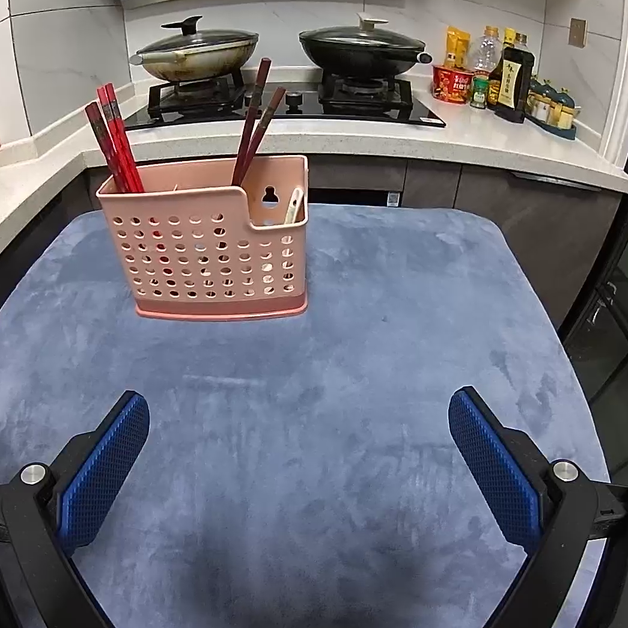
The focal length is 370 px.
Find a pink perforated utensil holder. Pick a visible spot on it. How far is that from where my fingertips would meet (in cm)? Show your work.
Where the fingertips would meet: pixel (302, 394), depth ≈ 12.9 cm
Pink perforated utensil holder: pixel (205, 249), depth ≈ 31.7 cm
Forward = object depth - fingertip depth = 31.7 - 12.9 = 18.8 cm
Right of the fingertips ≈ -8.3 cm
Down from the fingertips ≈ -7.4 cm
Distance = sqrt(forward^2 + right^2 + down^2) = sqrt(18.8^2 + (-8.3)^2 + (-7.4)^2) = 21.8 cm
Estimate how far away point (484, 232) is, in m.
0.50
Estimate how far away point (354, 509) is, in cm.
23.4
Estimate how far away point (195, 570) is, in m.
0.20
